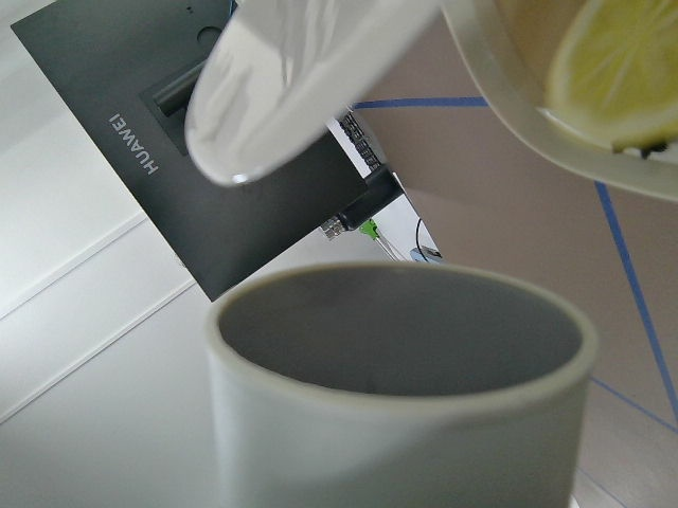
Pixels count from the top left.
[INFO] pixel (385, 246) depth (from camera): 61 inches
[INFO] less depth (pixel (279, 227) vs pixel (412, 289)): pixel (412, 289)
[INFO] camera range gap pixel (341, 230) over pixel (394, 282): 31 inches
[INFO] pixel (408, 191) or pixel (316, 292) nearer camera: pixel (316, 292)
